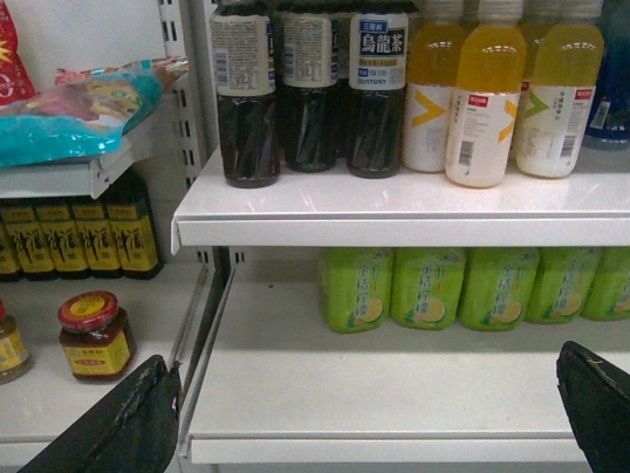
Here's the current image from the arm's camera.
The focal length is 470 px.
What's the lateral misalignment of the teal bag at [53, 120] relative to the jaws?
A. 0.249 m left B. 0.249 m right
A.

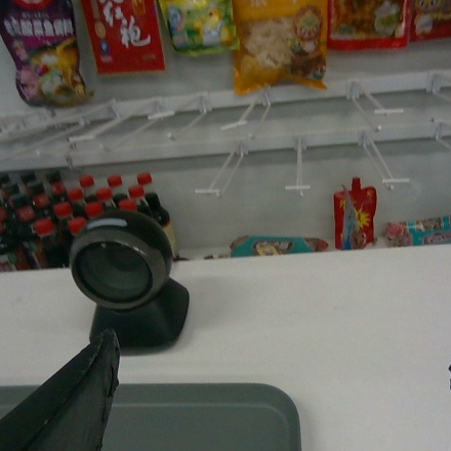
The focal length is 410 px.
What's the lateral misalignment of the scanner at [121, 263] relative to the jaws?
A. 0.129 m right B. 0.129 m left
B.

